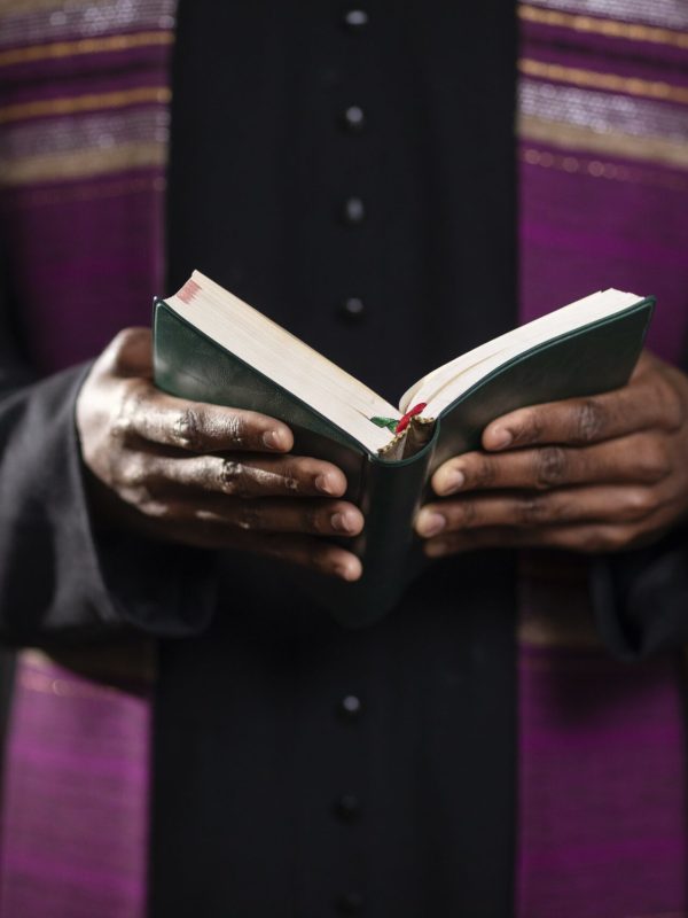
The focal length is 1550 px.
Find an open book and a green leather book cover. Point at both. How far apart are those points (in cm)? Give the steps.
Open book: pixel (374, 426), depth ~ 63.8 cm
Green leather book cover: pixel (381, 474), depth ~ 63.0 cm
Offset in the image plane ~ 2.0 cm
Depth offset = 63.8 - 63.0 = 0.8 cm
Total distance = sqrt(offset in the image plane**2 + depth offset**2) = sqrt(2.0**2 + 0.8**2) = 2.2 cm
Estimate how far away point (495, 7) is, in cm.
85.1
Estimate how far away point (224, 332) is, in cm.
63.6
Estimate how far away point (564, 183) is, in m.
0.849
